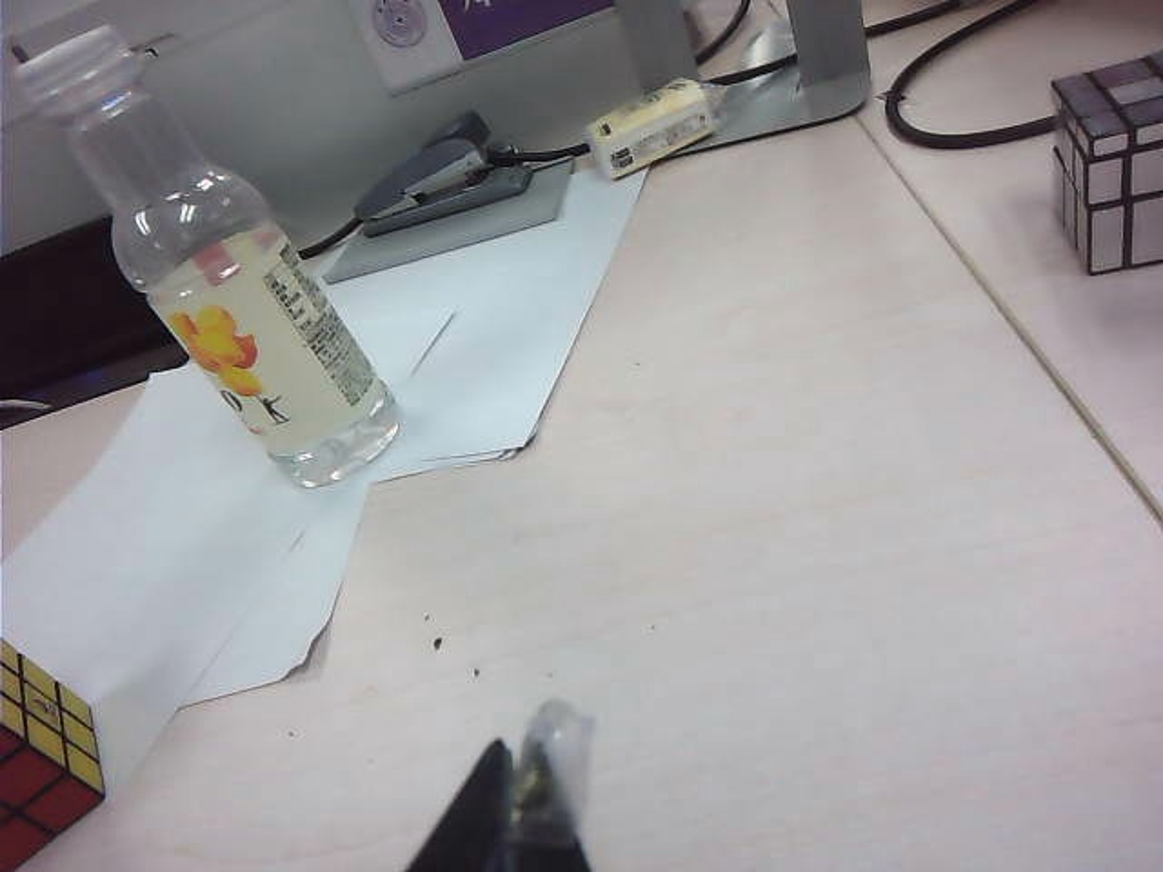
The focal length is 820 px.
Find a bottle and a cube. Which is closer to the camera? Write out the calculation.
Bottle: at (200, 244), depth ≈ 32.9 cm
Cube: at (1109, 149), depth ≈ 28.7 cm
Depths: 28.7 < 32.9
Answer: cube
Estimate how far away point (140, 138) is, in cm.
31.5
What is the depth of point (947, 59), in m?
0.519
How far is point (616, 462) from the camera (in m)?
0.336
